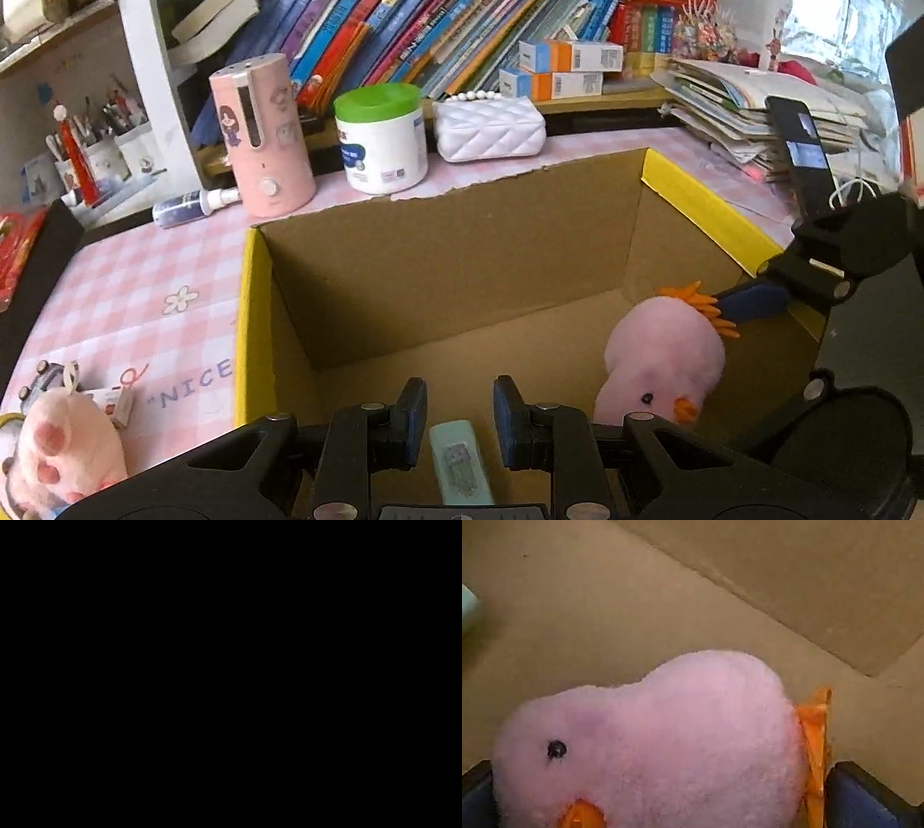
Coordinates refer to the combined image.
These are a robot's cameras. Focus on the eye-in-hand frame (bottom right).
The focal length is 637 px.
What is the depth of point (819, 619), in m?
0.25
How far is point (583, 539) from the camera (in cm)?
26.5
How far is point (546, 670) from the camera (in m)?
0.23
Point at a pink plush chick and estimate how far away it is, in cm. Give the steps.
Position in the image: (654, 763)
Opposite edges: (495, 793), (804, 749)
Span in the image = sqrt((804 - 495)^2 + (793 - 749)^2) = 312 px
Physical span ≈ 6.1 cm
Depth = focal length * physical span / span in the image = 637 * 6.1 / 312 = 12.5 cm
